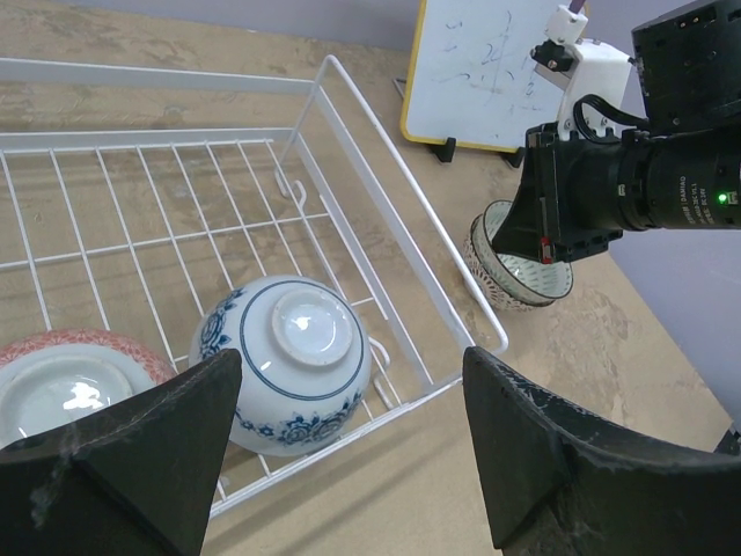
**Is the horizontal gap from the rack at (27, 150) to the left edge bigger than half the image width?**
No.

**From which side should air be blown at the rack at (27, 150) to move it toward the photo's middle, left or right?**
Left.

